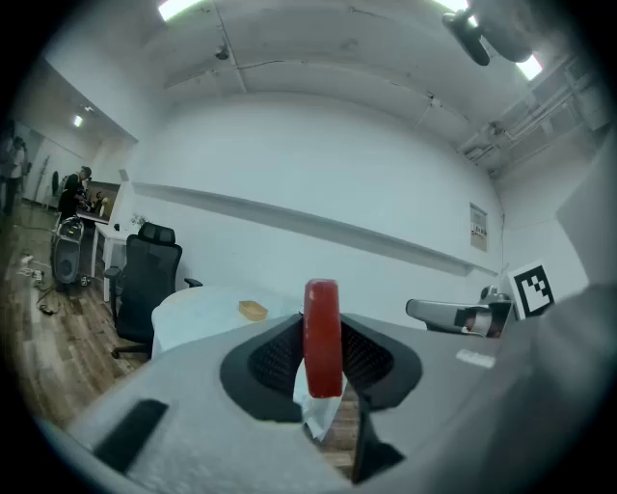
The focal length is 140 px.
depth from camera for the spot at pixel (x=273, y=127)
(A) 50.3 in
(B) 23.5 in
A
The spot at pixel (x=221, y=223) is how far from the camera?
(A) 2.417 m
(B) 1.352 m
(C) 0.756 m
B
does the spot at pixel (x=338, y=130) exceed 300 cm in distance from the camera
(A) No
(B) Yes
A
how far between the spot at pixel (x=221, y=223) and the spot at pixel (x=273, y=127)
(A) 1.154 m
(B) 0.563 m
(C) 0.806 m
A
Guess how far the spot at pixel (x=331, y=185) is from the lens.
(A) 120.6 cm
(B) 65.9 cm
A
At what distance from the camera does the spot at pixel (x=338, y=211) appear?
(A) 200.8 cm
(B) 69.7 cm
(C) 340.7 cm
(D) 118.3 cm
D
